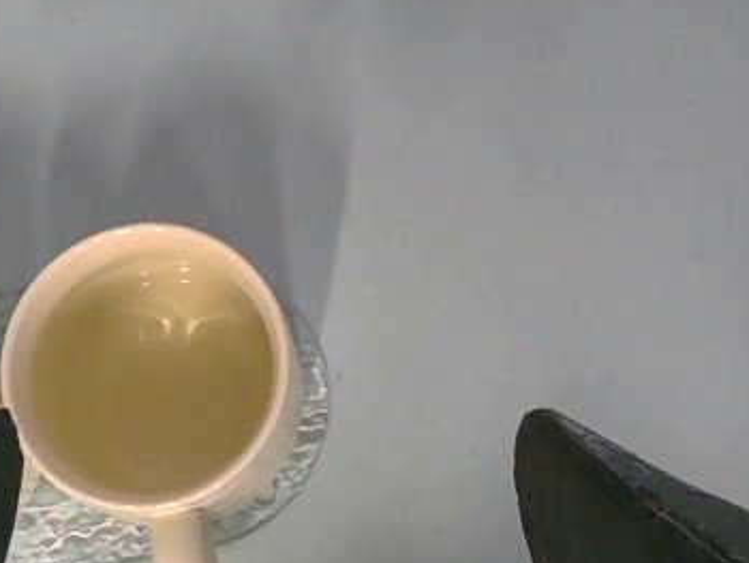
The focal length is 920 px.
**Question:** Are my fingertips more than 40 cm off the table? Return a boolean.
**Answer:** False.

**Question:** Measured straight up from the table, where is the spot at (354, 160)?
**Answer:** Its height is 0.0 cm.

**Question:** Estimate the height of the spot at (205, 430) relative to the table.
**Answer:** It's 1.8 cm up.

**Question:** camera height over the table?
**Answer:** It's 36.7 cm up.

